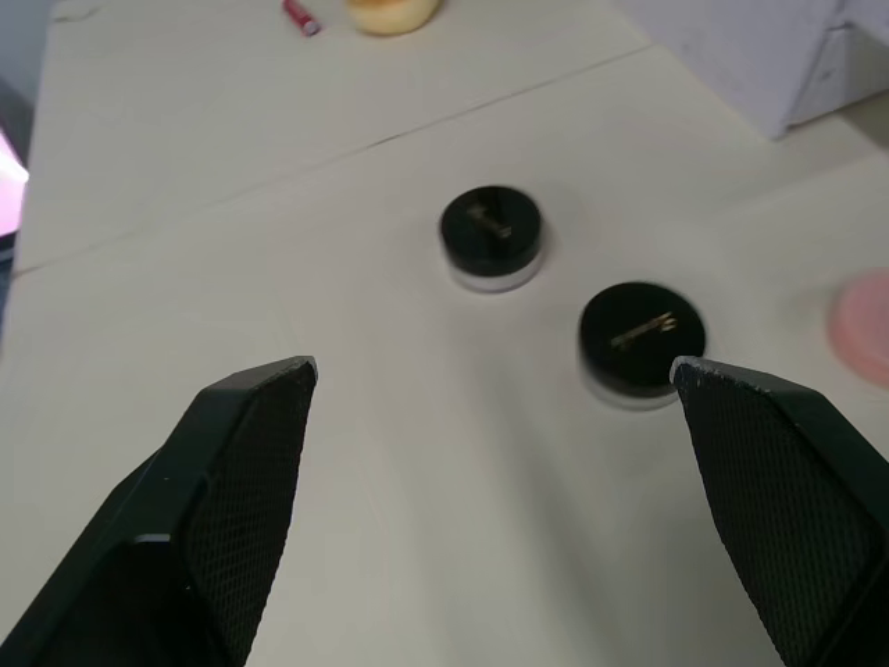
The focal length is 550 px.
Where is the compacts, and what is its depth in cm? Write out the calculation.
Location: (489, 234)
Endpoints: (492, 186), (492, 292)
Apparent size = 292 - 186 = 106 px
True size: about 5.6 cm
Distance = focal length * true size / apparent size = 550 * 5.6 / 106 = 29.1 cm
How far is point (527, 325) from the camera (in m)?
0.267
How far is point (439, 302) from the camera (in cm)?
28.4
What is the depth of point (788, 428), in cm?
6.9
